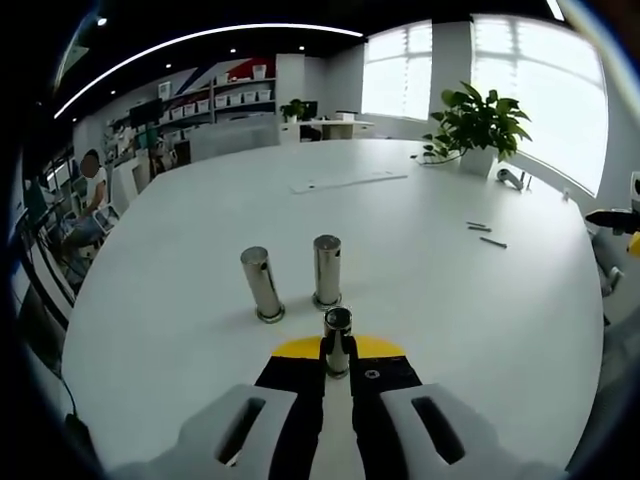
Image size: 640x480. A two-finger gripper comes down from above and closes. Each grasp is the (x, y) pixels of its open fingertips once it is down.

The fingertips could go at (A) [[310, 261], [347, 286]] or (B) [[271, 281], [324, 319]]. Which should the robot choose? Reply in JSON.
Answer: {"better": "A", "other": "misses"}

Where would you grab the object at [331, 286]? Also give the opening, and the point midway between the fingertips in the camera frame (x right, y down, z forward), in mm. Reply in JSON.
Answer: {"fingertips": [[292, 273], [362, 272]], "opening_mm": 55, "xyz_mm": [-5, 23, 164]}

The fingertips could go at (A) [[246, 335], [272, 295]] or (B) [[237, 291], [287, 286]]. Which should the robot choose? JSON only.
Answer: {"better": "B", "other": "finger_hits_object"}

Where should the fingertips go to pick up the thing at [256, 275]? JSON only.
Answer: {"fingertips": [[236, 293], [288, 278]]}

